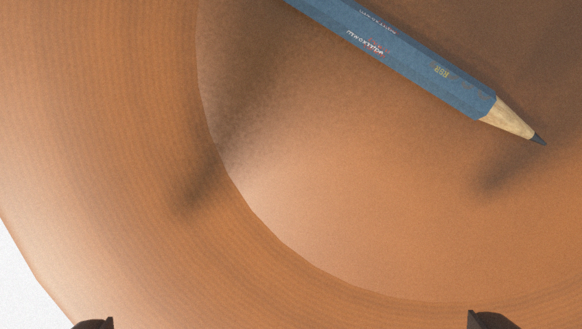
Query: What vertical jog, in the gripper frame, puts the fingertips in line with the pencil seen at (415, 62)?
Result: up by 0.053 metres
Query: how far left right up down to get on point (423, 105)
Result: right by 0.036 metres and up by 0.042 metres
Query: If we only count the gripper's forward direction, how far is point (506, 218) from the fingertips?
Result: approximately 0.043 metres
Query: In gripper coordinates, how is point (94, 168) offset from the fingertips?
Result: left by 0.051 metres, up by 0.026 metres and forward by 0.032 metres
